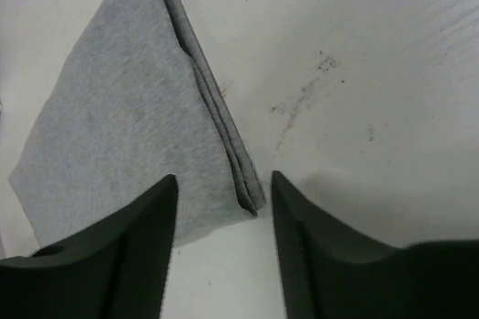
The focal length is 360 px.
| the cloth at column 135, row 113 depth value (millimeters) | 250 |
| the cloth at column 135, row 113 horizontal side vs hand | left |
